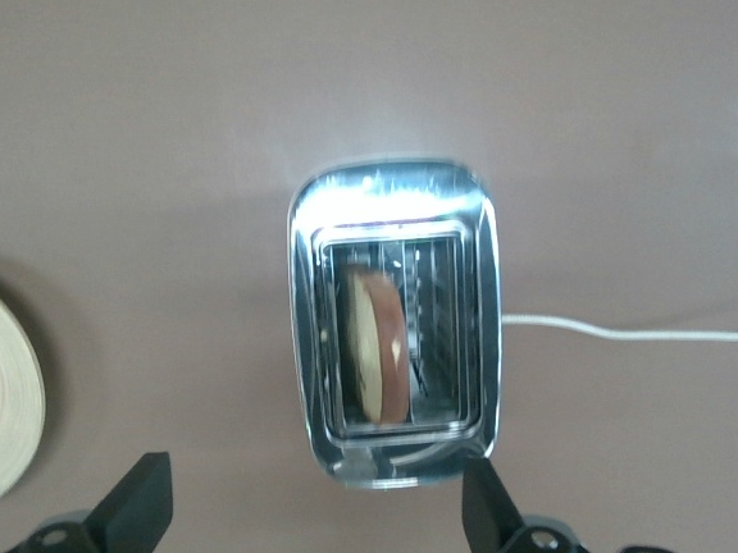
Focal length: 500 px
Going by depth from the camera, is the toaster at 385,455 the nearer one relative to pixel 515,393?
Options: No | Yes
Yes

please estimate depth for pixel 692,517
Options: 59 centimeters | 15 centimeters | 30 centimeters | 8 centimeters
59 centimeters

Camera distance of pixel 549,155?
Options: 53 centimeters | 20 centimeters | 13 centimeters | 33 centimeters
53 centimeters

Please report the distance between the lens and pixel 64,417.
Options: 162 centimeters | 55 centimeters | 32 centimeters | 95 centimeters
55 centimeters

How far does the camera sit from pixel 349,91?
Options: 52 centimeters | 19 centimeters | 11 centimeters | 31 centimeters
52 centimeters

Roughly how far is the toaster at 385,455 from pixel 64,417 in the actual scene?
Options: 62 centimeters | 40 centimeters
40 centimeters

